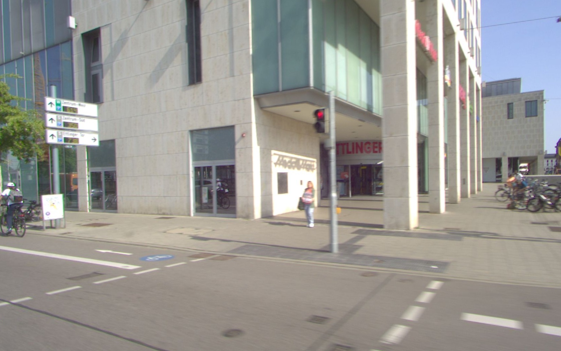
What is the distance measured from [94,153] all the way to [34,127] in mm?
3370

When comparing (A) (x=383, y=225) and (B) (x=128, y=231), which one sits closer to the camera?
(A) (x=383, y=225)

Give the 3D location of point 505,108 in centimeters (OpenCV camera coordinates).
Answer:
(3713, -1055, 5473)

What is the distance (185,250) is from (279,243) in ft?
8.06

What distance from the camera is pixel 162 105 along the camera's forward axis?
15877 millimetres

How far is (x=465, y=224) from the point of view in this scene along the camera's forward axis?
11.4 m

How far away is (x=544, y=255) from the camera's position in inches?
269

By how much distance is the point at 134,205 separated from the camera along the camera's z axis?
55.6 feet

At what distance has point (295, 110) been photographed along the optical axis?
1397 cm

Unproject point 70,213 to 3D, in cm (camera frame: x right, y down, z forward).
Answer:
(-1104, 195, 1882)

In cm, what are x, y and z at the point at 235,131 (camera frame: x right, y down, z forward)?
(-175, -167, 1373)

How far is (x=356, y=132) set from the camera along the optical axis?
2069 cm

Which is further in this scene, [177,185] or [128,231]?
[177,185]

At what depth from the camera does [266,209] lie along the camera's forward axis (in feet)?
45.9

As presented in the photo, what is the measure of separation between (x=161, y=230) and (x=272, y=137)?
563 cm

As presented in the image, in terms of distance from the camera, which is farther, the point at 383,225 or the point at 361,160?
the point at 361,160

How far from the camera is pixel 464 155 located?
2285 cm

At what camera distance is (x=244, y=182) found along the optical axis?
13.5m

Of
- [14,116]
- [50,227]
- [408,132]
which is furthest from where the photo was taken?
[14,116]

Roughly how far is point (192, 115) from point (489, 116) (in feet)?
187

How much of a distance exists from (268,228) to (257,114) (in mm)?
4568

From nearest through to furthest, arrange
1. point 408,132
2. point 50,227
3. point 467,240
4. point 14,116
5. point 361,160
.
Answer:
1. point 467,240
2. point 408,132
3. point 50,227
4. point 14,116
5. point 361,160

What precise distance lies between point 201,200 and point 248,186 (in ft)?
23.8
